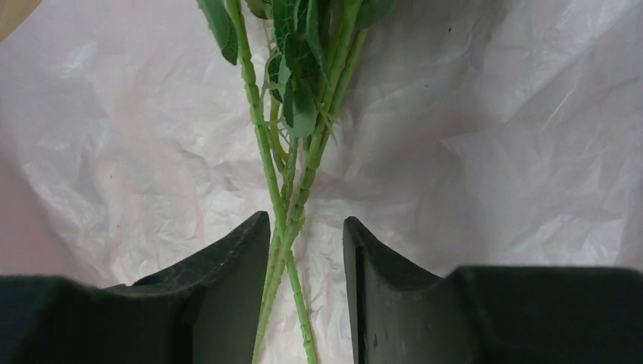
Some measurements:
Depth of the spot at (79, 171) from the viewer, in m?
0.238 m.
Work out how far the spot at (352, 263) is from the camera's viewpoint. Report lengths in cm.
9.9 cm.
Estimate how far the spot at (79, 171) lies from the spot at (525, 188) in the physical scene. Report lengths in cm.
27.9 cm.
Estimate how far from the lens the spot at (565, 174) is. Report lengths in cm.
10.9 cm.
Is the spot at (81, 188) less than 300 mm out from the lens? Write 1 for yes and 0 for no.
1
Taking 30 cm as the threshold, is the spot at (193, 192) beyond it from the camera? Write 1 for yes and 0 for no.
0
